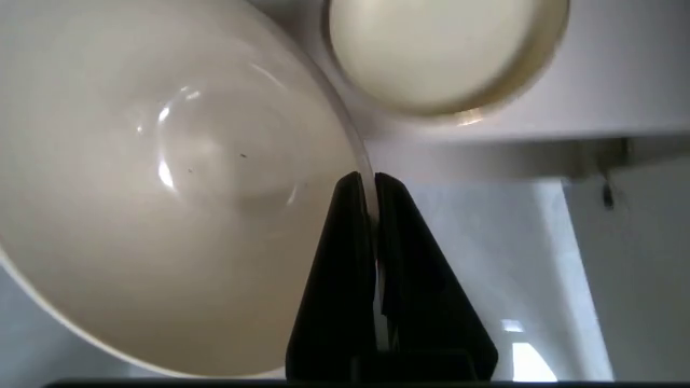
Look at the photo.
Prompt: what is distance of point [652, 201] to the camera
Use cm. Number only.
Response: 34

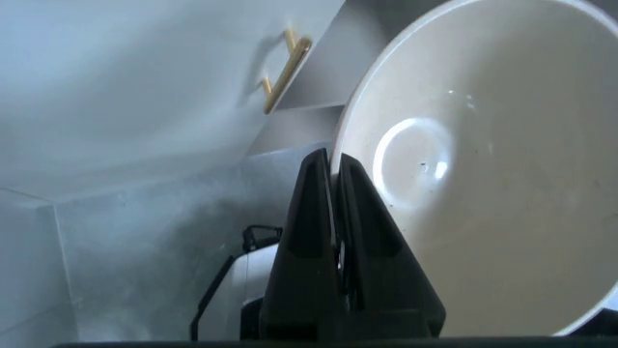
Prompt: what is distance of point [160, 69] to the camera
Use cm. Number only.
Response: 29

